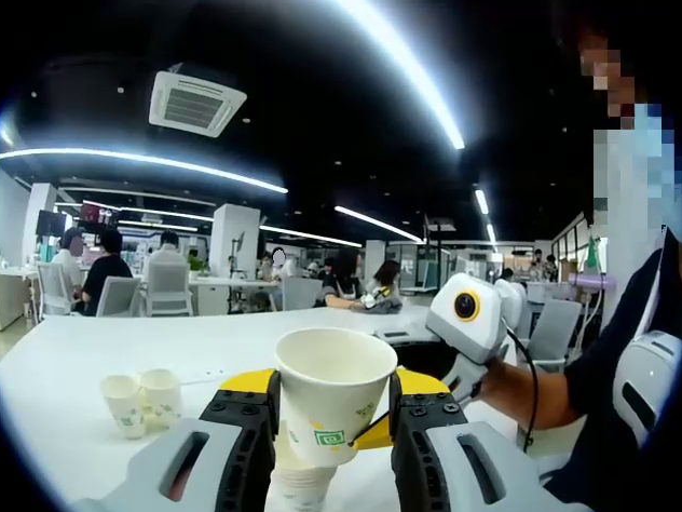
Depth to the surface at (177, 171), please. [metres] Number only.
3.40
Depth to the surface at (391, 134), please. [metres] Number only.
2.49
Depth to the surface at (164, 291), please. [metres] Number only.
1.77
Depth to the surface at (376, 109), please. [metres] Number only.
2.05
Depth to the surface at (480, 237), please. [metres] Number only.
4.98
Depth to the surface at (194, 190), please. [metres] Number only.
4.41
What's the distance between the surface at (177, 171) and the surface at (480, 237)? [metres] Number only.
6.97
